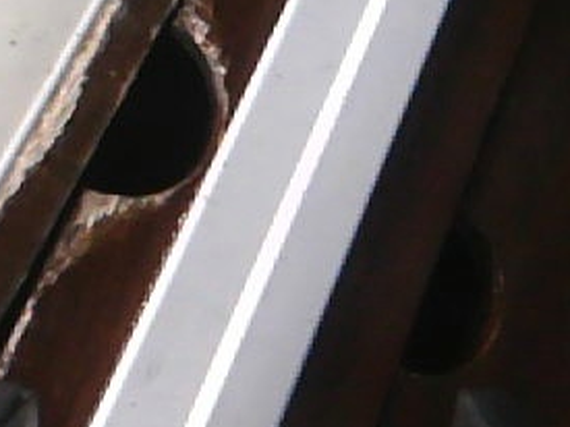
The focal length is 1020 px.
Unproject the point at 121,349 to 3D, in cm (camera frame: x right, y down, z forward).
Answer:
(-3.2, 2.6, 20.0)

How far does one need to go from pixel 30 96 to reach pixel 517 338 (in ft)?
0.395

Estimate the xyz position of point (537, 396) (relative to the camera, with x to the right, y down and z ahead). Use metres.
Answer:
(0.057, 0.041, 0.236)

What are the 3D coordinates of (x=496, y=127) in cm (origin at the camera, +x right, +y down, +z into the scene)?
(4.9, -2.0, 24.1)

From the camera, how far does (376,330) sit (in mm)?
220

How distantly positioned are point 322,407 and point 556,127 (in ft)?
0.298

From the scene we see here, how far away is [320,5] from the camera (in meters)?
0.208

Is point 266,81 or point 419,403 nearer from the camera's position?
point 266,81

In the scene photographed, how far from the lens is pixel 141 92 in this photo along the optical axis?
0.701 feet

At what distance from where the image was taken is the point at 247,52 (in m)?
0.221

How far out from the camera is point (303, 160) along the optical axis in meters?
0.186

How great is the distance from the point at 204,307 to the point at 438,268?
0.225 feet

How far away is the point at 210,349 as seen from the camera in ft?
0.625

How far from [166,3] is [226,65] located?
0.73 inches

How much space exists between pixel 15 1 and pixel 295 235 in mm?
78

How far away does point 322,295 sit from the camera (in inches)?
7.11

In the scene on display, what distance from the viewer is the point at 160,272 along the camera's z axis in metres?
0.204

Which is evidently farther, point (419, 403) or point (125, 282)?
point (419, 403)

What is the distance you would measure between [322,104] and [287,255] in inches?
1.57

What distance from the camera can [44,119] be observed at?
0.200 meters
